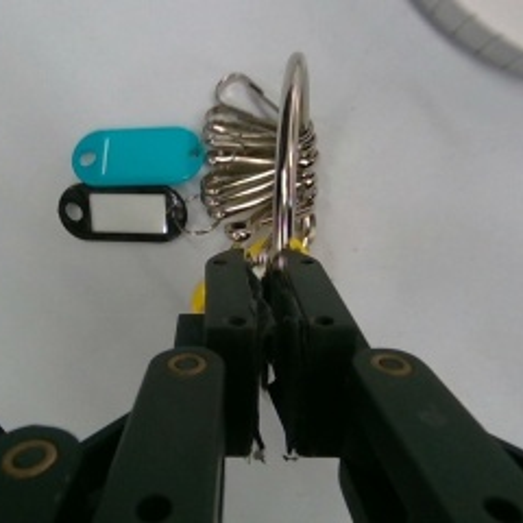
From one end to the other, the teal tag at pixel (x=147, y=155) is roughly 2 in.
